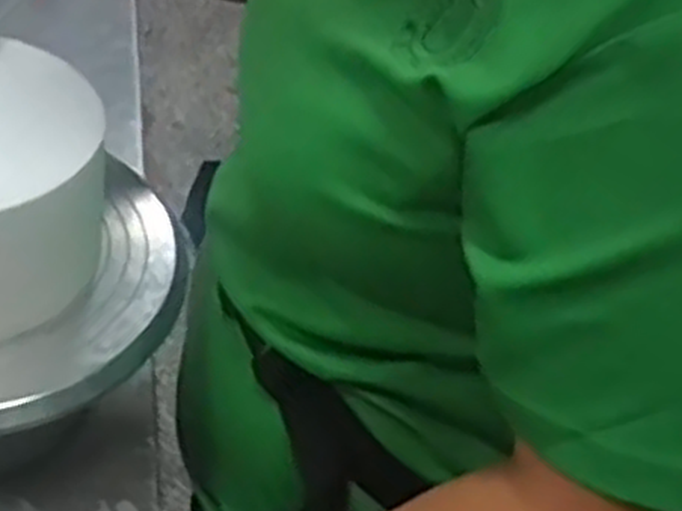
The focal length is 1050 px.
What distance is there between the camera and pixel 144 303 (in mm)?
628

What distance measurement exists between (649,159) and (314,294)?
20.1 centimetres

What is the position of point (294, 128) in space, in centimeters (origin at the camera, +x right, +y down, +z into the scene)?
(-2.4, -6.3, 52.8)

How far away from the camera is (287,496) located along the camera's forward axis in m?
0.64

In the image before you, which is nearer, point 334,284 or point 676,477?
point 676,477

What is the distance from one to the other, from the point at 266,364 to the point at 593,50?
0.28m

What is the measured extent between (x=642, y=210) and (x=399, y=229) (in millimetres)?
108

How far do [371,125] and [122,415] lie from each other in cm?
34.4

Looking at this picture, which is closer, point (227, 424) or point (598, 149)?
point (598, 149)

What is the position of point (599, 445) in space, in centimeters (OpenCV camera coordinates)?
(10.3, 7.8, 45.8)

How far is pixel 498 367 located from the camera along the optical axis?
18.41 inches

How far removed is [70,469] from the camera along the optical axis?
2.308 ft

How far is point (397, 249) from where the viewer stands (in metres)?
0.52

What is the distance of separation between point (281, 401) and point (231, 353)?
0.05m

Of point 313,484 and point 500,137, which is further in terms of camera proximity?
point 313,484

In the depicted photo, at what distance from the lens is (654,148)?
17.25 inches

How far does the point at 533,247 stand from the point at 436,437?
0.585 feet

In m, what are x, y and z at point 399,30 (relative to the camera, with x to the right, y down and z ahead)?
(0.026, -0.108, 0.520)

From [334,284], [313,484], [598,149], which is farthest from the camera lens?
[313,484]

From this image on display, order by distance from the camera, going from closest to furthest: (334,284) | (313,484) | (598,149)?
(598,149)
(334,284)
(313,484)

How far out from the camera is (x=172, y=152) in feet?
7.10

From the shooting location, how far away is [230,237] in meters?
0.62

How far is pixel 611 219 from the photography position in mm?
451
